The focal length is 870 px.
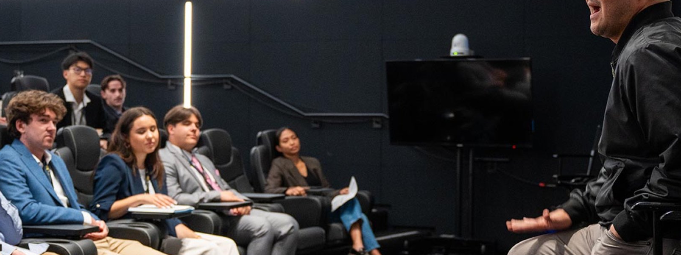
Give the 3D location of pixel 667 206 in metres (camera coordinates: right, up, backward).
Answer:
(0.69, -0.17, -1.80)

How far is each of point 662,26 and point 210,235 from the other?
2483mm

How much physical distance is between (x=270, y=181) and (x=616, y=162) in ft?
12.2

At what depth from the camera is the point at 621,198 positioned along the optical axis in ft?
6.49

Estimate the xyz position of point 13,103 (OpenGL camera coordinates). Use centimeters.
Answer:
(-123, 9, -336)

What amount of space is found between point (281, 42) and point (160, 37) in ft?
3.45

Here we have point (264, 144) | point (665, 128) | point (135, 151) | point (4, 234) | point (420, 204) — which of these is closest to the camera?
point (665, 128)

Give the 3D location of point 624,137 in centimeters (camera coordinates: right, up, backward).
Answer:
(64, -2, -192)

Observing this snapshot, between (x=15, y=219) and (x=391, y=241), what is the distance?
3.06 metres

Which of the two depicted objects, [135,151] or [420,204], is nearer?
[135,151]

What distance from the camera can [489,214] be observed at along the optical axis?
6.48m

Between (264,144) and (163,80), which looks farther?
(163,80)

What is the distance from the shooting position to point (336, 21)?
6882 mm

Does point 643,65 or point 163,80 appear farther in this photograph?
point 163,80

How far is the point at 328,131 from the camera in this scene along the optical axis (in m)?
6.90

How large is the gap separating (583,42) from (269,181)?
2.54 metres

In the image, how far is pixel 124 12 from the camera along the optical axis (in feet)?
24.3

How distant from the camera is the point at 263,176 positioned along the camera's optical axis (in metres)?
5.54

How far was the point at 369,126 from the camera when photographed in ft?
22.2

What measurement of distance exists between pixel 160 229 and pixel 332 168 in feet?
10.6

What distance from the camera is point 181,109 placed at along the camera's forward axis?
4.62 metres

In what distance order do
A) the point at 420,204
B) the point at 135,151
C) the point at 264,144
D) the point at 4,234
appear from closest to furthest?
the point at 4,234 < the point at 135,151 < the point at 264,144 < the point at 420,204

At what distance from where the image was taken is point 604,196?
6.59ft
